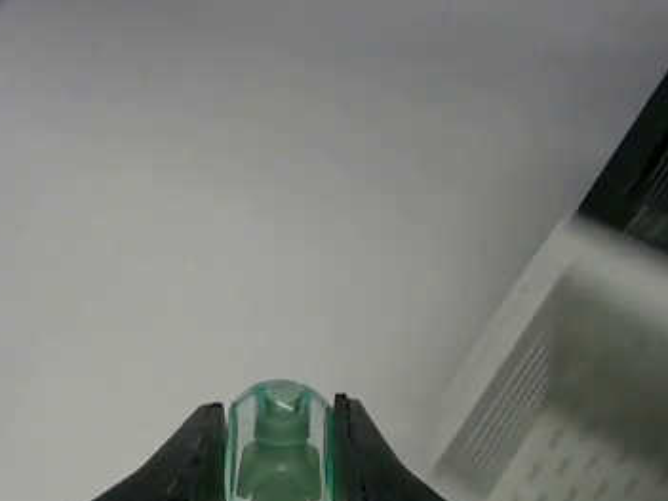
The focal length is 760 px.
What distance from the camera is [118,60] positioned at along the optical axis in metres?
0.526

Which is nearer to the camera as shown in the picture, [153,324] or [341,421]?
[341,421]

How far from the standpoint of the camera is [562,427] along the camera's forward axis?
329 millimetres

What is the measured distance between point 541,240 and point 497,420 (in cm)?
14.9

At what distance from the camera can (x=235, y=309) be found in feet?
1.354

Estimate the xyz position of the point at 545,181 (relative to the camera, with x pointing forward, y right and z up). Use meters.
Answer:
(0.389, 0.107, 0.034)

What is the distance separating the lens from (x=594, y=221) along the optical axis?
239 millimetres

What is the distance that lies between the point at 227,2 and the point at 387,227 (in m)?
0.213

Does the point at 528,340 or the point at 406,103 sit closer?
the point at 528,340

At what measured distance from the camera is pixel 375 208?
1.356 feet

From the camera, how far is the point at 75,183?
0.490 metres

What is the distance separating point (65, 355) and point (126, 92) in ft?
0.604

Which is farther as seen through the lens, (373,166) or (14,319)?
(14,319)

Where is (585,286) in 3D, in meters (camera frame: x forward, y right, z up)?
(0.230, 0.076, -0.011)

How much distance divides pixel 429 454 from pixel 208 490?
4.91 inches

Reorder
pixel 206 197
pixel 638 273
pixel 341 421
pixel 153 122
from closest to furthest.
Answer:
pixel 341 421, pixel 638 273, pixel 206 197, pixel 153 122

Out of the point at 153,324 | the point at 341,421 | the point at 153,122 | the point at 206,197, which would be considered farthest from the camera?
the point at 153,122

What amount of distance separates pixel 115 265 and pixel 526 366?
28.5cm

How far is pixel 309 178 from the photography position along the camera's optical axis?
0.435m

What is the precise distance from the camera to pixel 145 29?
1.740 feet

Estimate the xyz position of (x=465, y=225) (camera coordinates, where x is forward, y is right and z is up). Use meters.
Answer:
(0.392, 0.067, 0.012)

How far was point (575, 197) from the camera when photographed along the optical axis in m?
0.381

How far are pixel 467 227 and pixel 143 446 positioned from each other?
20.7 centimetres
